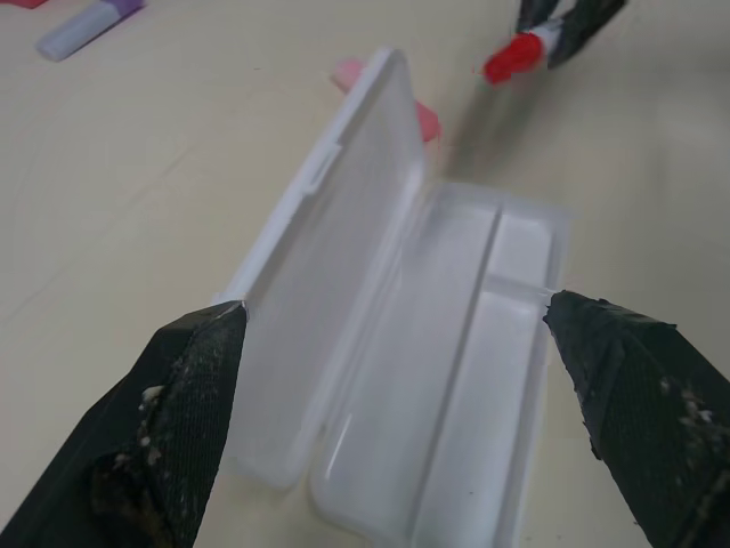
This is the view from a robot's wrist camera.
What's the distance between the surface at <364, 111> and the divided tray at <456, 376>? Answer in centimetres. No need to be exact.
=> ~13 centimetres
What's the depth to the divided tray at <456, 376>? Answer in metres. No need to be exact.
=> ~0.22 metres
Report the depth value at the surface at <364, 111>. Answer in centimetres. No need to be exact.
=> ~20 centimetres
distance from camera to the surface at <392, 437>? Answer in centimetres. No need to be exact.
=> ~21 centimetres
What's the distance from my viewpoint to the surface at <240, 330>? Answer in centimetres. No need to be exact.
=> ~10 centimetres
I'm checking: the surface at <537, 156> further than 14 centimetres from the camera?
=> yes
